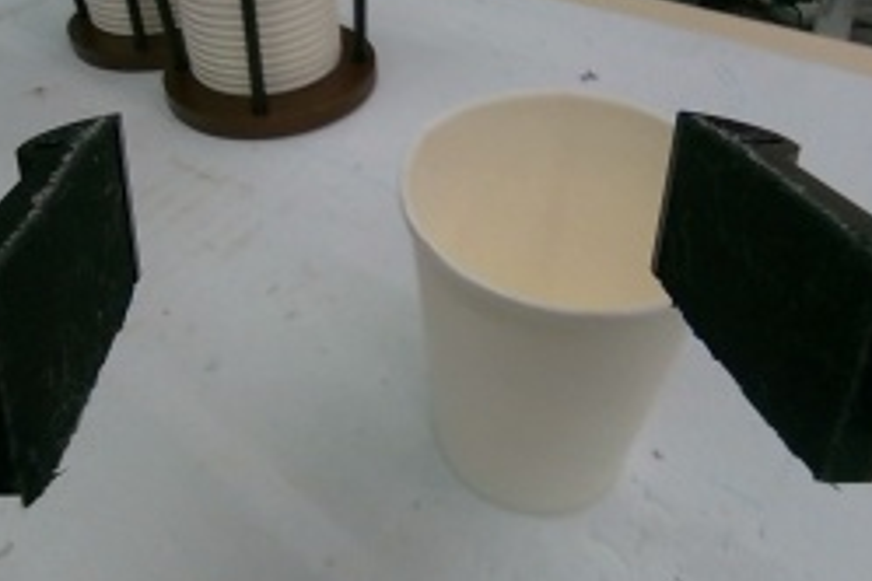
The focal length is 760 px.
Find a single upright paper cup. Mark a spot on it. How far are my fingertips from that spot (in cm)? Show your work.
Where the fingertips would meet: pixel (396, 246), depth ≈ 11.2 cm
Single upright paper cup: pixel (541, 309), depth ≈ 13.7 cm
Ahead = object depth - fingertip depth = 13.7 - 11.2 = 2.5 cm
Right of the fingertips ≈ 2.8 cm
Down from the fingertips ≈ 1.3 cm
Total distance = √(ahead² + right² + down²) = √(2.5² + 2.8² + 1.3²) = 4.0 cm
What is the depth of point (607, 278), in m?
0.211
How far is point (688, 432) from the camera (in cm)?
21.6
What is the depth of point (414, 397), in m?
0.232
